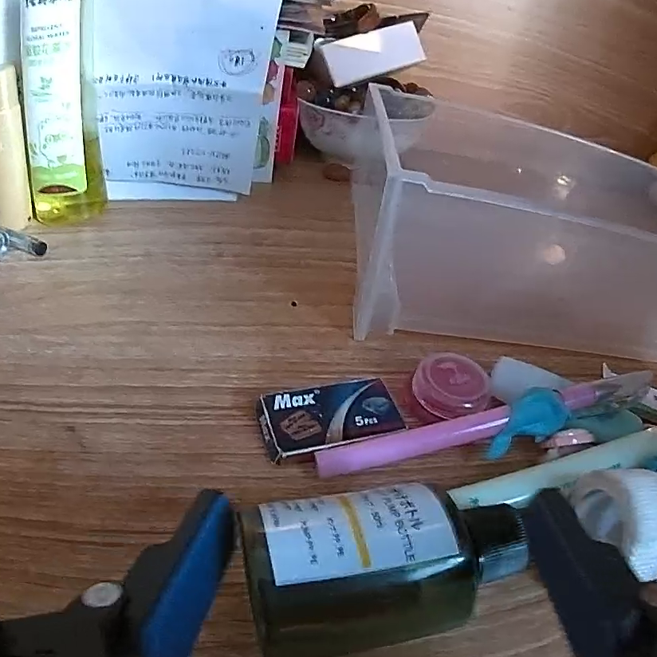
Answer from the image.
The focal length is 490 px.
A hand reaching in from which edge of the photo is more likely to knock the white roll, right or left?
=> right
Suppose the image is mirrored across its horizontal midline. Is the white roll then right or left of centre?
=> right
